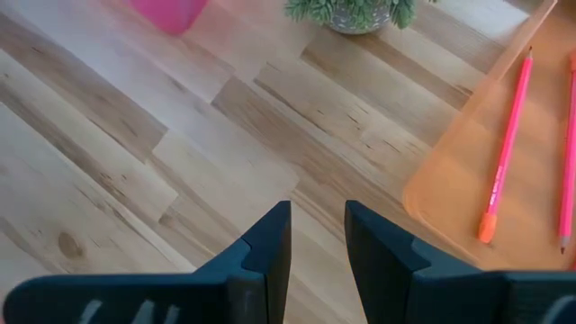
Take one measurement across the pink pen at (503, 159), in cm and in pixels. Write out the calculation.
Physical span ≈ 18.5 cm
Edges: (483, 242), (531, 50)
Apparent span = √((531 - 483)² + (242 - 50)²) = 198 px
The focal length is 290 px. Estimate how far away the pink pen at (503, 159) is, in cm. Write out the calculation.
Distance from the camera = focal length · physical span / apparent span = 290 · 18.5 / 198 = 27.1 cm
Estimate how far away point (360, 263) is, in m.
0.09
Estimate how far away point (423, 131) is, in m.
0.27
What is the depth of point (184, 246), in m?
0.28
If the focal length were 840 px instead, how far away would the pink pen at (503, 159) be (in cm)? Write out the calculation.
Distance from the camera = focal length · physical span / apparent span = 840 · 18.5 / 198 = 78.5 cm
